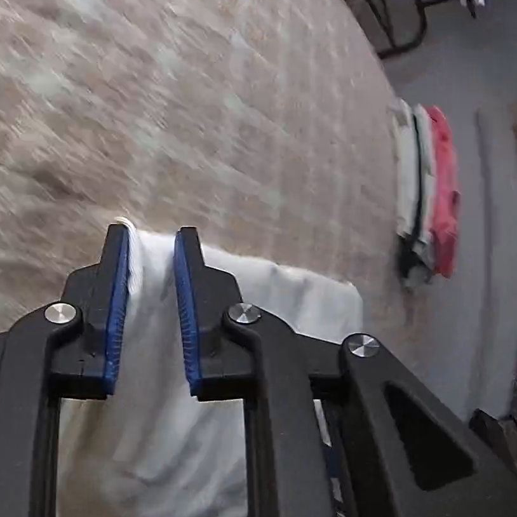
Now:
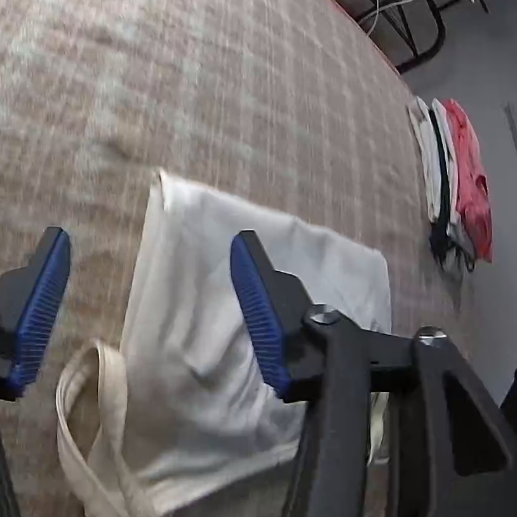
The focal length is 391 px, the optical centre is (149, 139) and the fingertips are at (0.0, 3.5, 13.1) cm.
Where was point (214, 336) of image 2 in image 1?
[170, 440]
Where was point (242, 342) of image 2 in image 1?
[199, 430]
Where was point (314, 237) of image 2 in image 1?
[293, 282]
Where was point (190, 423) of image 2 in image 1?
out of view
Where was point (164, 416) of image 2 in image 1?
out of view
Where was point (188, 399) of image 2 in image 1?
[134, 504]
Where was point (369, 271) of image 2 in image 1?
[344, 311]
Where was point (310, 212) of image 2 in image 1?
[287, 244]
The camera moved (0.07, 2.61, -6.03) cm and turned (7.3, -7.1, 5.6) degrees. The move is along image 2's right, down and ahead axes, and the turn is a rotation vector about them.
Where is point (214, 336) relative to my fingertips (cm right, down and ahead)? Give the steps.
Match in image 1: (170, 440)
Lens distortion: too large to triangulate
Estimated depth ≈ 16.5 cm
Right of the camera ≈ 3.1 cm
Down from the camera ≈ 9.3 cm
Offset = (right, down, depth) − fingertips = (3.1, 9.3, 16.5) − (0.0, 3.5, 13.1) = (3.1, 5.8, 3.4) cm
Between the fingers? no
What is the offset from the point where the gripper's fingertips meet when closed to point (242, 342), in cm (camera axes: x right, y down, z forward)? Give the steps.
Match in image 1: (199, 430)
Lens distortion: too large to triangulate
Estimated depth ≈ 17.3 cm
Right of the camera ≈ 4.7 cm
Down from the camera ≈ 10.2 cm
Offset = (right, down, depth) − fingertips = (4.7, 10.2, 17.3) − (0.0, 3.5, 13.1) = (4.7, 6.7, 4.2) cm
Between the fingers? no
